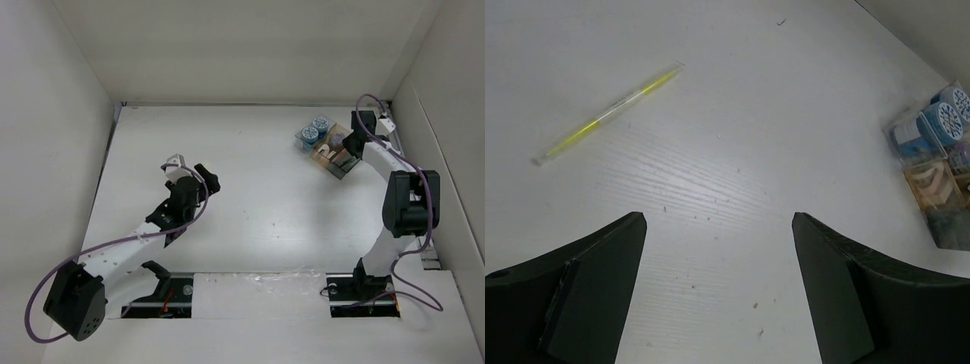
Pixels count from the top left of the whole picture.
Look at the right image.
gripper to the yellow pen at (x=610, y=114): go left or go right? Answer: Left
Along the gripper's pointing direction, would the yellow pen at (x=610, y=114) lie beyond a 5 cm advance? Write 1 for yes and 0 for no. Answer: 1
